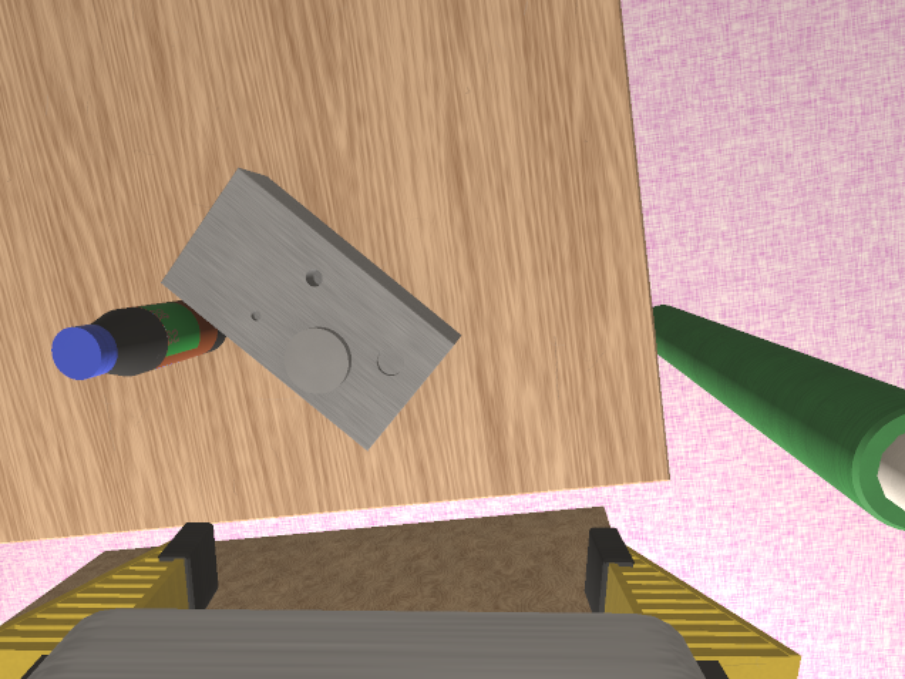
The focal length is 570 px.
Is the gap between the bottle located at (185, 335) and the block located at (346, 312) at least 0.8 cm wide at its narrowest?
No.

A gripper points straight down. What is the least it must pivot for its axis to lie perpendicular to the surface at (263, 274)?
0°.

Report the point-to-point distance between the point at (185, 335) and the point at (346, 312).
11.0 cm.

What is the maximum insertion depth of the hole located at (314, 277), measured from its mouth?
1.5 cm.

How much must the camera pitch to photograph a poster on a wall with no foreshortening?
79°.

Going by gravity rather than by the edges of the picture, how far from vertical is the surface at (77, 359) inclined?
90°.

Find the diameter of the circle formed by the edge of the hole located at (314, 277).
1.2 cm.

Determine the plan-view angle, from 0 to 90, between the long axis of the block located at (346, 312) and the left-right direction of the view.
39°.

